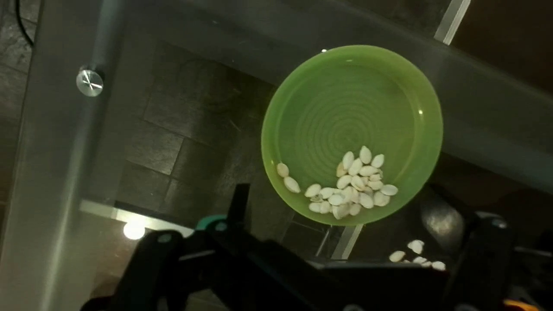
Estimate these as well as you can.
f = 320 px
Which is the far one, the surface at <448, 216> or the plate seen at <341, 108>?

Farther: the plate seen at <341, 108>

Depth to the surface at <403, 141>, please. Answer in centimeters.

The depth is 34.5 cm.

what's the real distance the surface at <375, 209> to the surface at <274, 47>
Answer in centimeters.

roughly 20.6 cm

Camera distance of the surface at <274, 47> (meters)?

Roughly 0.313 m.

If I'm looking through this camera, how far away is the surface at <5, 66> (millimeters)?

984 mm.

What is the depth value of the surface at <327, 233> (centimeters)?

About 38.3 cm from the camera.

